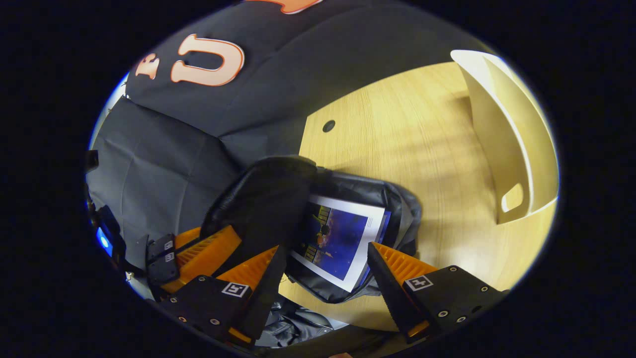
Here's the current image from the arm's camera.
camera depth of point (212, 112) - 21.4in.
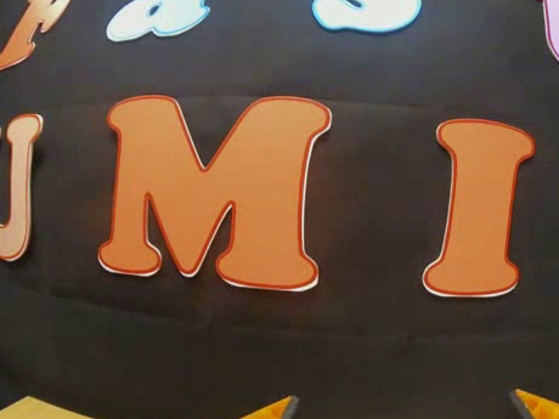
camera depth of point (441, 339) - 20.9in.
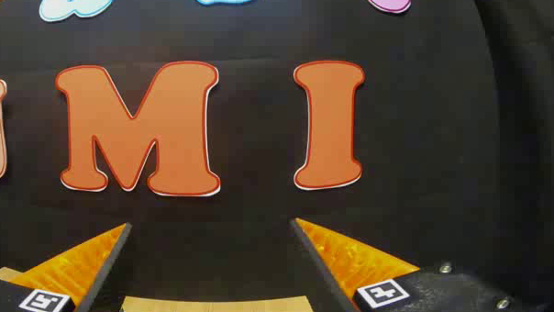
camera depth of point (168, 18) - 20.8in.
